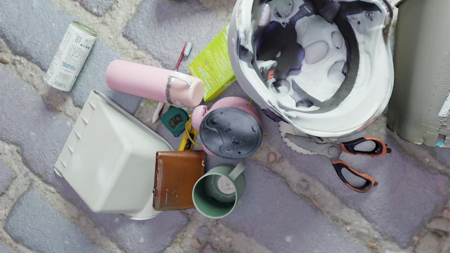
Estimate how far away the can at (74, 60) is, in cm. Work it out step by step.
Opposite edges: (85, 25), (55, 88)
Actual span parallel to the image plane ≈ 15.1 cm
Apparent span = √((85 − 55)² + (88 − 25)²) = 70 px
Focal length ≈ 320 px
Depth = focal length × actual span / apparent span = 320 × 15.1 / 70 = 69.0 cm
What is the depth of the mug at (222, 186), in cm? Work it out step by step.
Opposite edges: (219, 165), (219, 218)
Actual span parallel to the image plane ≈ 10.2 cm
Apparent span = 218 − 165 = 53 px
Depth = focal length × actual span / apparent span = 320 × 10.2 / 53 = 61.6 cm
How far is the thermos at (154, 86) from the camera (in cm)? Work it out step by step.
Opposite edges: (105, 71), (203, 95)
Actual span parallel to the image plane ≈ 19.6 cm
Apparent span = √((203 − 105)² + (95 − 71)²) = 101 px
Depth = focal length × actual span / apparent span = 320 × 19.6 / 101 = 62.1 cm
